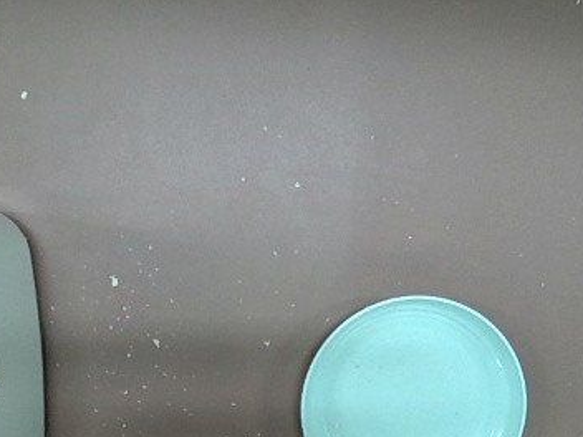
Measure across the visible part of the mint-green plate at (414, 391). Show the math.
Real span ≈ 19.8 cm
Opposite edges: (302, 407), (525, 407)
Apparent span = 525 − 302 = 223 px
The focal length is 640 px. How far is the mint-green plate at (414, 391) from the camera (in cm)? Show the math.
Distance from the camera = focal length × real span ÷ apparent span = 640 × 19.8 ÷ 223 = 56.8 cm
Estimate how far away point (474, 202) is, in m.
0.565
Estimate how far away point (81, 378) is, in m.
0.574
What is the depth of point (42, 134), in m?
0.553
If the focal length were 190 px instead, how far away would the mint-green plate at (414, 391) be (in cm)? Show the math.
Distance from the camera = focal length × real span ÷ apparent span = 190 × 19.8 ÷ 223 = 16.9 cm
